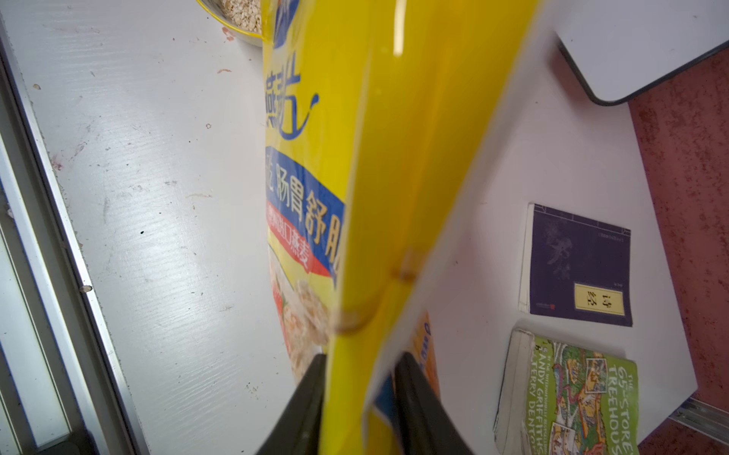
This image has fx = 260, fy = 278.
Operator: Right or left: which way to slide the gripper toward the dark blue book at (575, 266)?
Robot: right
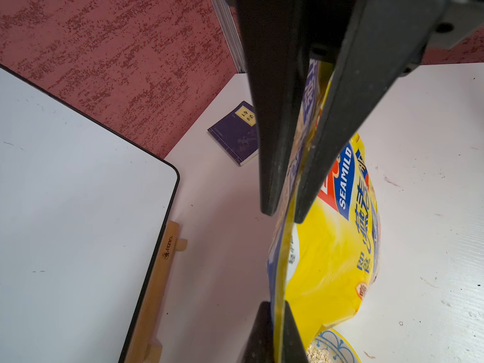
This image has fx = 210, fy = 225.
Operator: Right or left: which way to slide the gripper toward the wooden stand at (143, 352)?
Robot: left
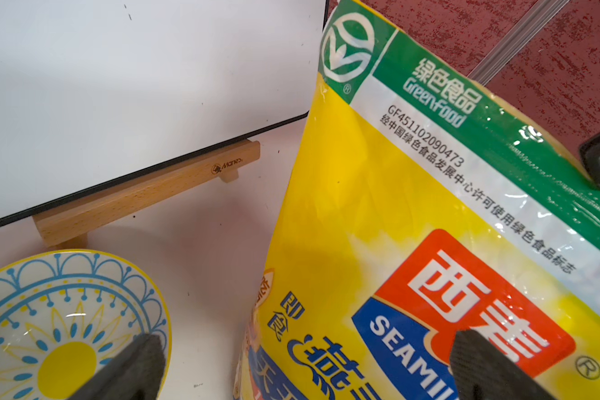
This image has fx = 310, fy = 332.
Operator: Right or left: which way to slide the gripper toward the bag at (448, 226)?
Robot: right
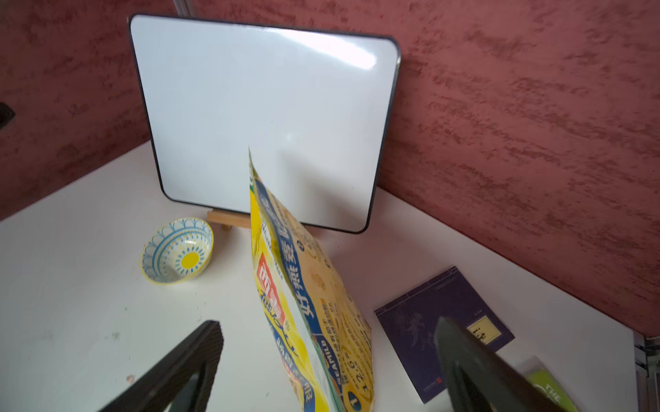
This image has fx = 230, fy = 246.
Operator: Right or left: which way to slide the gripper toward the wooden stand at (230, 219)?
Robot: left
